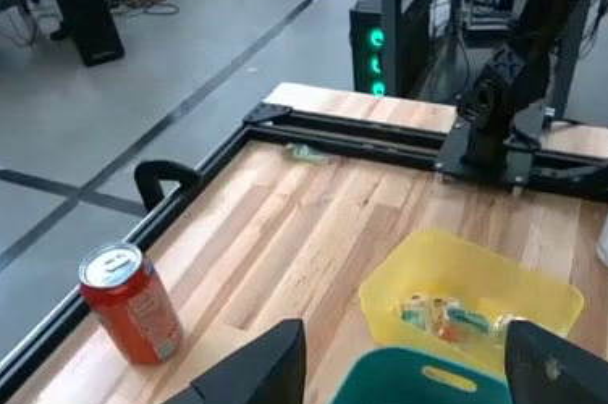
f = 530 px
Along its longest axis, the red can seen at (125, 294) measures 128 mm.
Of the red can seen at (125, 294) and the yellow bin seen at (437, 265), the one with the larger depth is the yellow bin.
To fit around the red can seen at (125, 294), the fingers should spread 62 mm.
